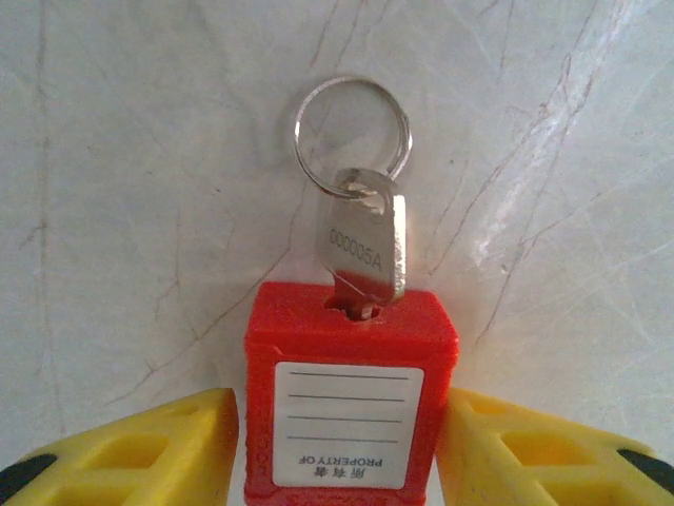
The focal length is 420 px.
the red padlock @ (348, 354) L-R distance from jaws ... 0.2 cm to the right
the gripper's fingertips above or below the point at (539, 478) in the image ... above
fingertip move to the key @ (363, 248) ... 0.5 cm to the right; 4.2 cm up; 0.4 cm back
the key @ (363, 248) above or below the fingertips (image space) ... above
